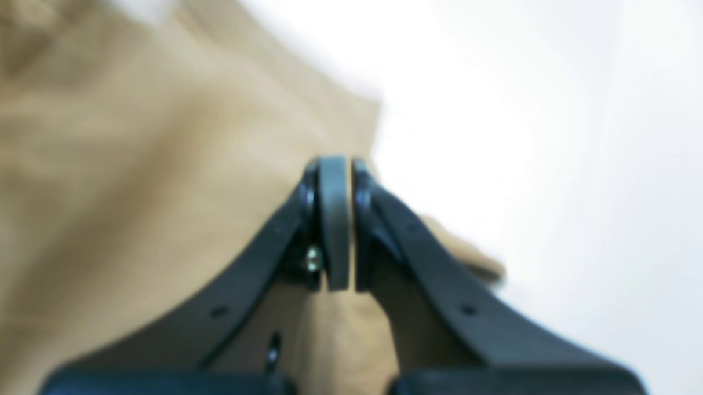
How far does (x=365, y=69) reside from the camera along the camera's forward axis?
0.200m

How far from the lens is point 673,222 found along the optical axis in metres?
0.204

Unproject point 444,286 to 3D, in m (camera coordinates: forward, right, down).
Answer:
(0.062, 0.018, 0.017)

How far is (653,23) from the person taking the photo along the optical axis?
24.7 centimetres

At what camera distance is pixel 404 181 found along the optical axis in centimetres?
18.5

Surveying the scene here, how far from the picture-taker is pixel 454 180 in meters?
0.189

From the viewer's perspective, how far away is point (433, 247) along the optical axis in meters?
0.075

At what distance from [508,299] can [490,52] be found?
0.522 ft

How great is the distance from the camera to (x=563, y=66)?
22.3 cm

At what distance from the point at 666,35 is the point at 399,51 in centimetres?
21.9

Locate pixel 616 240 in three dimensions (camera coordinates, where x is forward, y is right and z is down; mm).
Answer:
(195, 162, 27)

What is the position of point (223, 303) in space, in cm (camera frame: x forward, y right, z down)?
(5.9, -2.4, 2.0)

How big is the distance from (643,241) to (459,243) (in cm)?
12.2

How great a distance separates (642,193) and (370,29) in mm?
206

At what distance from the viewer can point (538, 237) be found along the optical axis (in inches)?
7.42

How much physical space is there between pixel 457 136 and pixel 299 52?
11.0 cm

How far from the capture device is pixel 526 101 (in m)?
0.211

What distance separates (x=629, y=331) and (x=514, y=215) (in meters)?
0.092
